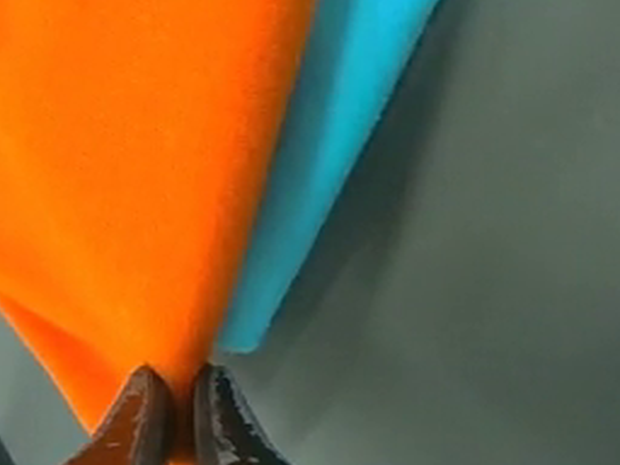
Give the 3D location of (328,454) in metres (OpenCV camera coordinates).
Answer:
(0.003, 0.039, 0.168)

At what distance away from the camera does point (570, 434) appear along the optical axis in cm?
13.8

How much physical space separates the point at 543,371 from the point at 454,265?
2.1 cm

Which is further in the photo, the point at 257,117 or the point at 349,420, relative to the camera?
the point at 349,420

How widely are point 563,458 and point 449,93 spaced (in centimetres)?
5.7

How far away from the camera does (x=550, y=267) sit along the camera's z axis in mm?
140

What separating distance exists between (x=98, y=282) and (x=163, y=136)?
27 mm

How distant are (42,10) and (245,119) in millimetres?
44

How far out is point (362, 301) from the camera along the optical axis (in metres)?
0.16

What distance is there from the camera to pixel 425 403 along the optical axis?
0.15 meters

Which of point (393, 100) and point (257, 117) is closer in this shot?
point (257, 117)

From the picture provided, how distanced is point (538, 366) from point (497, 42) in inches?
1.90

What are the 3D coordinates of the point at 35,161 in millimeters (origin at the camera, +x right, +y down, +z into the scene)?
(-46, -12, 156)

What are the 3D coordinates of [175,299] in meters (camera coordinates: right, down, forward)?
(-0.021, 0.010, 0.143)

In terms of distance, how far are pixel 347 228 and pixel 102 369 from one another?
0.163ft

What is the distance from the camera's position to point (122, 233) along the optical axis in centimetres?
14.7

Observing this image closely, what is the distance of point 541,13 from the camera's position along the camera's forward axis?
0.463ft

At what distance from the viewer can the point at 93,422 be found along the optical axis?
0.558ft

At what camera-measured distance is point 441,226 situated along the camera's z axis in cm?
15.2

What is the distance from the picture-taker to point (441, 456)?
0.499 ft
